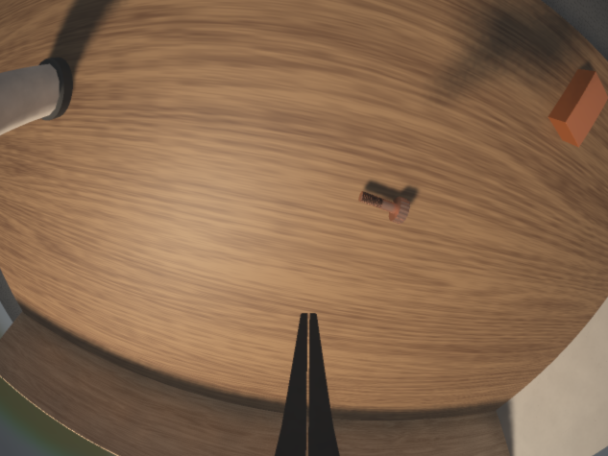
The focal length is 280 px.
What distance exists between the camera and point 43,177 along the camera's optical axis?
12.26 inches

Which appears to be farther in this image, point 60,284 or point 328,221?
point 60,284

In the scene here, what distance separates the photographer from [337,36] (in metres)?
0.219

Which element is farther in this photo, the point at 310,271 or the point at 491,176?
the point at 310,271

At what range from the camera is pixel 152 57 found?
0.232 metres

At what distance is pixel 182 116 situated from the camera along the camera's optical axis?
0.267 metres

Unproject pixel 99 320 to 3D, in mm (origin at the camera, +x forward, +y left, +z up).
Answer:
(480, 462, -207)

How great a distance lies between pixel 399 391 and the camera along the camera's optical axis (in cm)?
52.0

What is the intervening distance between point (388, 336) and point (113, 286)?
49.2cm

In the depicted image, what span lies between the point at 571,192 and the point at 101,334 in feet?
3.187

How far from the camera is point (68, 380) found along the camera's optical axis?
48.0cm

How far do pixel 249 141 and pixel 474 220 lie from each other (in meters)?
0.286

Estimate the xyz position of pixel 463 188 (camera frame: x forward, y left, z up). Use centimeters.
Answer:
(28.5, -18.7, 4.6)

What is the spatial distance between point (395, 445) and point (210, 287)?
0.643m

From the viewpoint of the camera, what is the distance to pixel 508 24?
182mm

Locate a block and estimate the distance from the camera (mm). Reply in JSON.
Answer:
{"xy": [578, 107], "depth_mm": 182}

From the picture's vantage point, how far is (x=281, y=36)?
0.222 meters

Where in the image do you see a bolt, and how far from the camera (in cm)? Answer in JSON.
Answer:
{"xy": [395, 208], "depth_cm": 28.4}

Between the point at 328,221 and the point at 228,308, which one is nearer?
the point at 328,221
